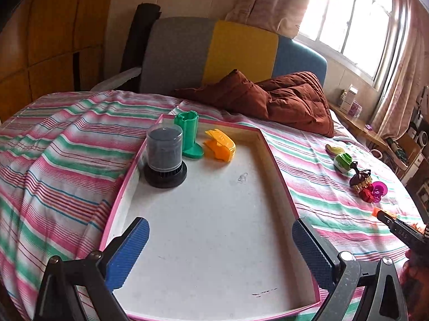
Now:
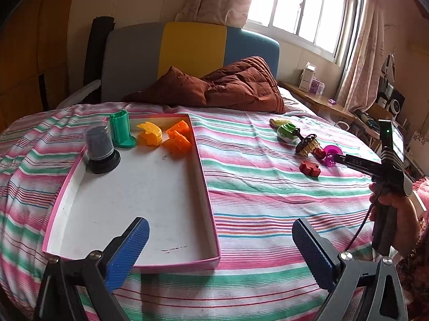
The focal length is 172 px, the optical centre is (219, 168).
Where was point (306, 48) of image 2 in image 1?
[348, 68]
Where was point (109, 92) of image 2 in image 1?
[149, 82]
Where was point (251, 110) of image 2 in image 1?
[307, 131]
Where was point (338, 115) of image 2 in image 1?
[372, 141]
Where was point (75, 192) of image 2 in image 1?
[127, 208]
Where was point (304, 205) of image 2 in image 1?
[360, 243]
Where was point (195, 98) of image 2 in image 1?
[258, 109]
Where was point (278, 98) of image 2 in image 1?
[330, 121]
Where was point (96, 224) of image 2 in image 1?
[162, 261]
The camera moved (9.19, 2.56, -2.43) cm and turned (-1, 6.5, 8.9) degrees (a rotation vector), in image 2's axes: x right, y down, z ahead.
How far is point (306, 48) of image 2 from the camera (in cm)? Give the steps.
In image 1: (348, 68)
Lens distortion: too large to triangulate
Depth by eye: about 113.8 cm
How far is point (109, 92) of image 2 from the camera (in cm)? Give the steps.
In image 1: (149, 82)
Lens distortion: too large to triangulate
Depth by eye: about 81.8 cm
